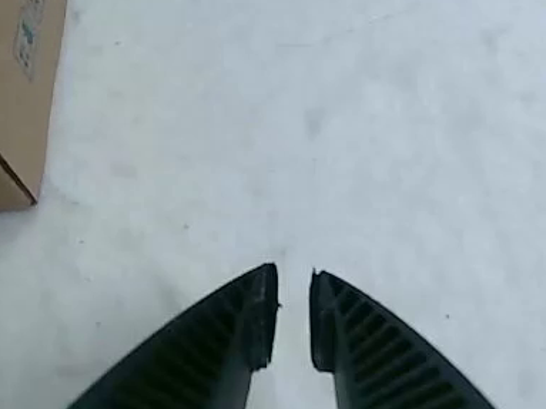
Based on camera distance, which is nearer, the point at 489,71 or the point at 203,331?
the point at 203,331

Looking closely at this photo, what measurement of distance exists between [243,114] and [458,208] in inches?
2.99

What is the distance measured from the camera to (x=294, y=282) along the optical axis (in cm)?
19.0

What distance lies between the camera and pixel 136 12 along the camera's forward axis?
0.799ft

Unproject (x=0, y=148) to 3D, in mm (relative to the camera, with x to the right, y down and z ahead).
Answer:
(-74, -15, 182)

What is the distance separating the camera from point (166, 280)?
0.620 feet

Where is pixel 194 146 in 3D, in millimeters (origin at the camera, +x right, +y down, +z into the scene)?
(-25, -19, 210)

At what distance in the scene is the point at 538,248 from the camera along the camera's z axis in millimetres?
189

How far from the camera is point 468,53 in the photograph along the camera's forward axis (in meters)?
0.222

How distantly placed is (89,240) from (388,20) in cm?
12.9

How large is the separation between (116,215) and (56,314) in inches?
1.31

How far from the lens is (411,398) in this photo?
98 millimetres

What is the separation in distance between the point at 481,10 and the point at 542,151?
0.207ft

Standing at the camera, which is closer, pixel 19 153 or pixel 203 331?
pixel 203 331

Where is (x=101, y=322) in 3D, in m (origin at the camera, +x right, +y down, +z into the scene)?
(-0.048, 0.033, 0.184)

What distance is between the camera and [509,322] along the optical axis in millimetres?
180

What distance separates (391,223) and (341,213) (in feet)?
0.051

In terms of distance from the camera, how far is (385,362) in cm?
10.6

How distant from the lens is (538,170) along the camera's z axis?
0.198m

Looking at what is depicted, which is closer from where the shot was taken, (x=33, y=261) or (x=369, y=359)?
(x=369, y=359)
